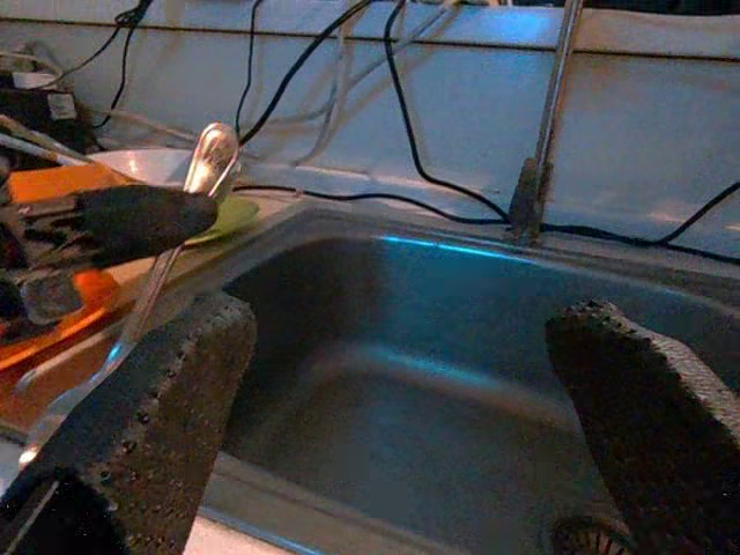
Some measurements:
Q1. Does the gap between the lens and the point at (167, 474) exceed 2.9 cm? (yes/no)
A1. Yes

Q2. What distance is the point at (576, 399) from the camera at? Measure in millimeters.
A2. Approximately 92 mm

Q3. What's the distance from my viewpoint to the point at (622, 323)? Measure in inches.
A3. Approximately 3.3 in

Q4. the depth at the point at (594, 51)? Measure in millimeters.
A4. Approximately 463 mm

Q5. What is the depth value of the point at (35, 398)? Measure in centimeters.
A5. Approximately 24.2 cm

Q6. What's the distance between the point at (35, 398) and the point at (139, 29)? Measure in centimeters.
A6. Approximately 58.3 cm

